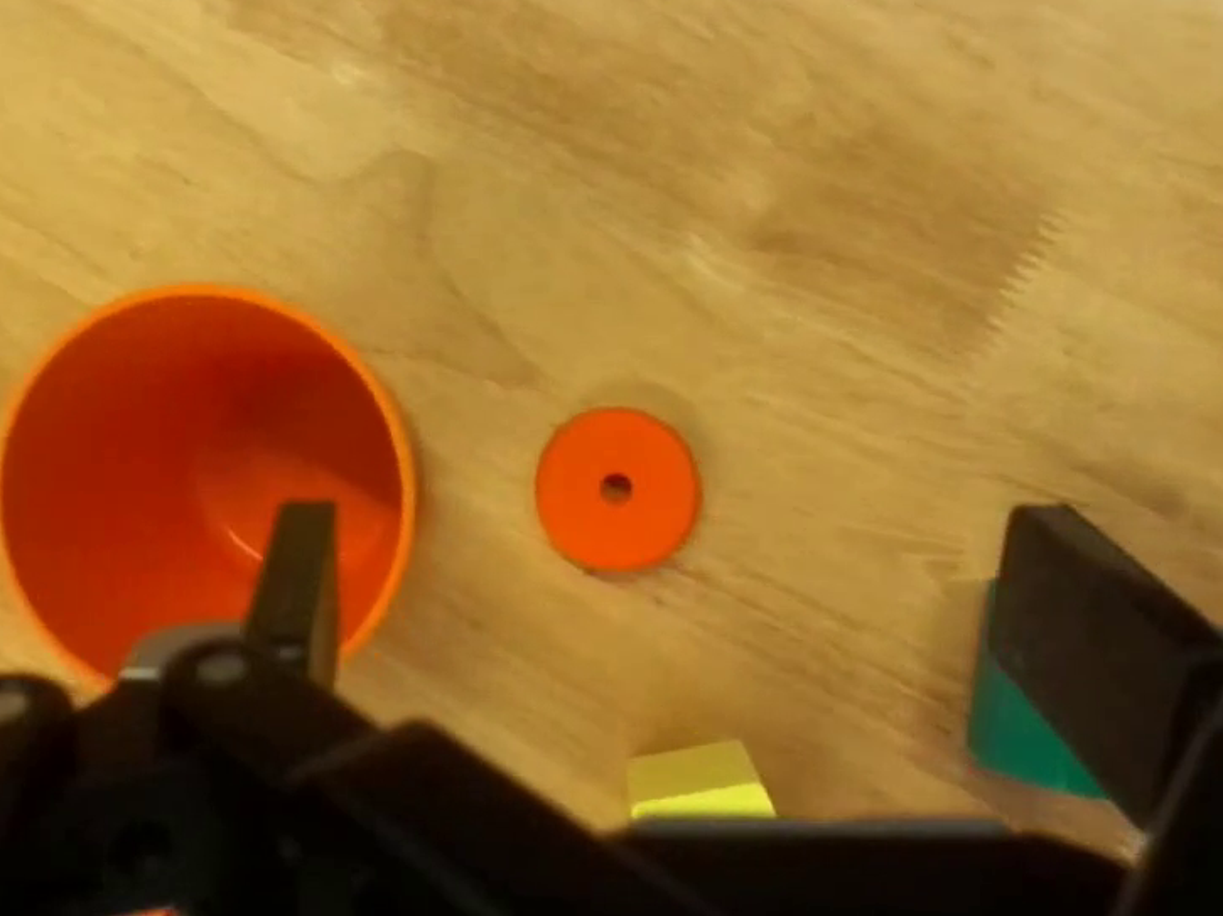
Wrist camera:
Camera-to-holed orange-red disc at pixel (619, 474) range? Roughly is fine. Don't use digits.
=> twenty-eight centimetres
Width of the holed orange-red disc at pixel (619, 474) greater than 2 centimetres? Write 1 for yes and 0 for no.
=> 1
